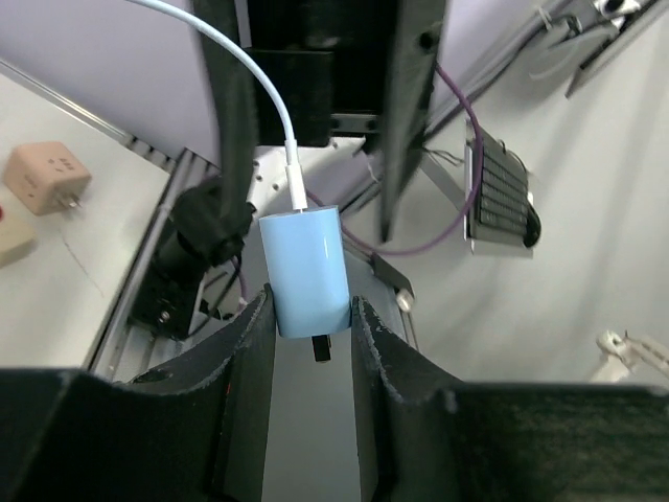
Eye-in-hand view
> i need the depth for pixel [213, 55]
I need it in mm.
160 mm
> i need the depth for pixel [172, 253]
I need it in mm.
493 mm
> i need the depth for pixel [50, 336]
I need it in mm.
391 mm
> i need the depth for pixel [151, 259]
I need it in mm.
518 mm
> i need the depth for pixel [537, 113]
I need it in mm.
832 mm
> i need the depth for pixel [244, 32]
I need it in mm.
178 mm
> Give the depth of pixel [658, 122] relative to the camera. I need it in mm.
863 mm
